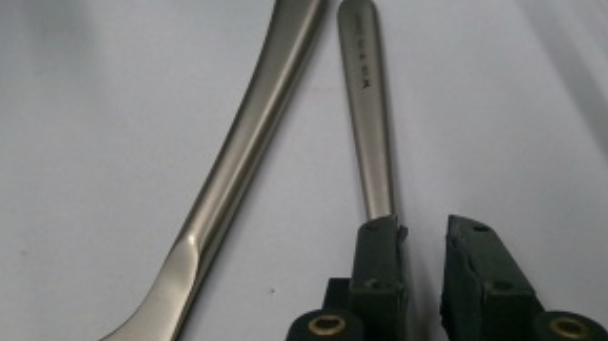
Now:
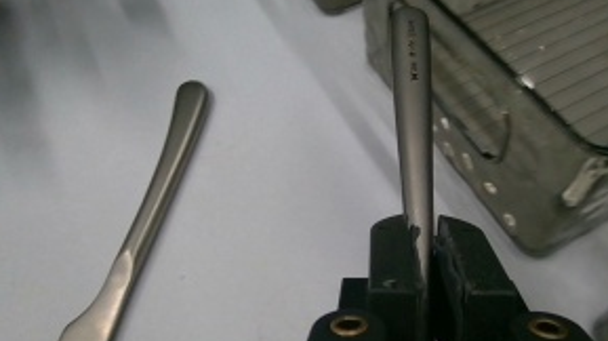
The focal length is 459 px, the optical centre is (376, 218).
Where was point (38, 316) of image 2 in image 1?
[53, 316]
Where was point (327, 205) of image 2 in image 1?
[513, 209]
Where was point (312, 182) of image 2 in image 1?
[490, 163]
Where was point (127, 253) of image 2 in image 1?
[190, 241]
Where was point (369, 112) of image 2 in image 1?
[590, 54]
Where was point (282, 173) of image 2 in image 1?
[442, 139]
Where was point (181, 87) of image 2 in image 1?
out of view
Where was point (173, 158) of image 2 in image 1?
[270, 87]
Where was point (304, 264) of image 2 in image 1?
hidden
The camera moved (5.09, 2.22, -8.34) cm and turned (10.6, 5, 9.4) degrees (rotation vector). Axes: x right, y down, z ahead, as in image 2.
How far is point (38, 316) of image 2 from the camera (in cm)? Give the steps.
In image 1: (53, 316)
Lens distortion: small
Without the rotation = (53, 316) rotated by (-10.6, -5, -9.4) degrees = (-7, 485)
Shift in y = 485 - 316 = 169 px
Pixels from centre = 485 - 218 = 267 px
Depth = (focal length × move down - pixels from centre × move ahead) / shift = (459 × 2.22 - 267 × (-8.34)) / 169 = (1018.98 - (-2226.78)) / 169 = 3245.76 / 169 = 19.2 cm
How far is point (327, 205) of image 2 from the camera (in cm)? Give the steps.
In image 1: (513, 209)
Lens distortion: small
Without the rotation = (513, 209) rotated by (-10.6, -5, -9.4) degrees = (475, 275)
Shift in x = 475 - 327 = 148 px
Pixels from centre = 475 - 376 = 99 px
Depth = (focal length × move right - pixels from centre × move ahead) / shift = (459 × 5.09 - 99 × (-8.34)) / 148 = (2336.31 - (-825.66)) / 148 = 3161.97 / 148 = 21.4 cm
